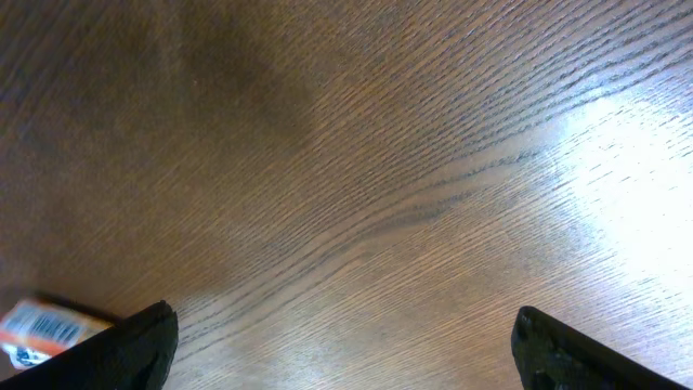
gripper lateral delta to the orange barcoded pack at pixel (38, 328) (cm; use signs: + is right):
-20
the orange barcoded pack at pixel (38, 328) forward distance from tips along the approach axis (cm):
10
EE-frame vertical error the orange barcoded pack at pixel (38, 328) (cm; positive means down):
10
